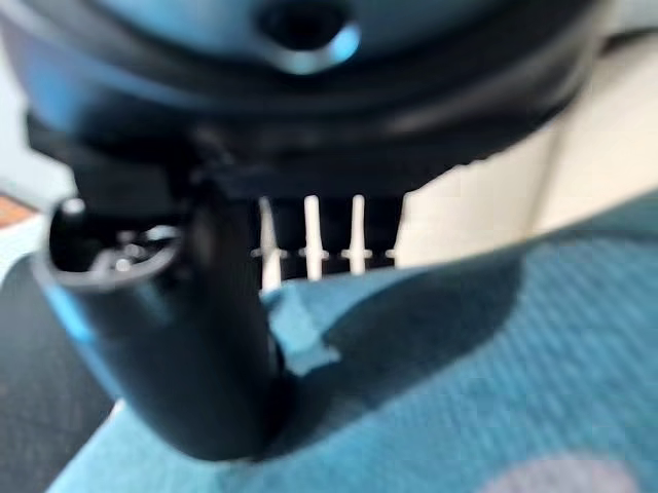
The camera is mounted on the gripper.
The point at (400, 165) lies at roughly 0.062 m from the camera.
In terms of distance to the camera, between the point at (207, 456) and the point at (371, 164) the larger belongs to the point at (207, 456).
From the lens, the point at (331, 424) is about 0.076 m away.
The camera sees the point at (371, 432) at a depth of 0.070 m.
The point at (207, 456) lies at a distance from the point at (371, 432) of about 0.045 m.
